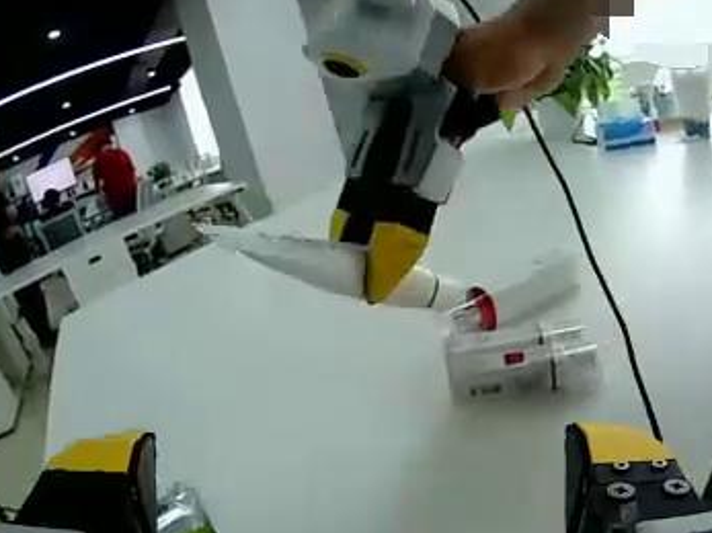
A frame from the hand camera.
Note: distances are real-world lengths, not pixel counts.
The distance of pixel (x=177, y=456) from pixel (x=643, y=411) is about 15.3 inches.
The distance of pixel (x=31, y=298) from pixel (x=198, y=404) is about 140.1 inches.
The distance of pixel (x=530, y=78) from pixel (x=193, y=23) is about 124.6 inches.
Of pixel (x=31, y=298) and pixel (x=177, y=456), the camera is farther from pixel (x=31, y=298).
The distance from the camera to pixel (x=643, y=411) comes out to 9.6 inches.
